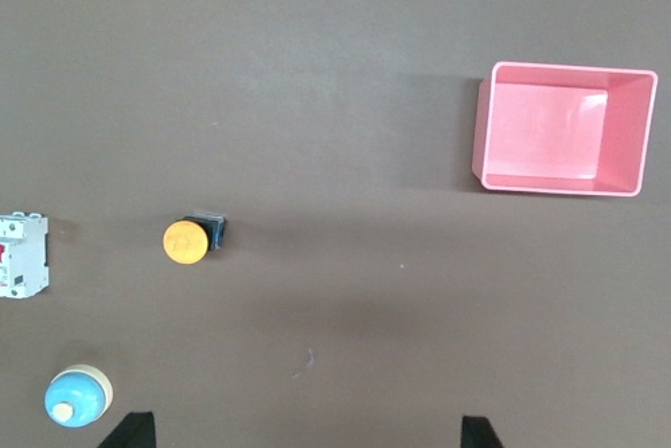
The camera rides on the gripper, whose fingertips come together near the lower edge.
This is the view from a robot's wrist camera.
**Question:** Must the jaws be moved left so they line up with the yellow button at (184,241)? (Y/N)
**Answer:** Y

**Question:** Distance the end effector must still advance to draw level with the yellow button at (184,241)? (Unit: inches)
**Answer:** roughly 11.7 inches

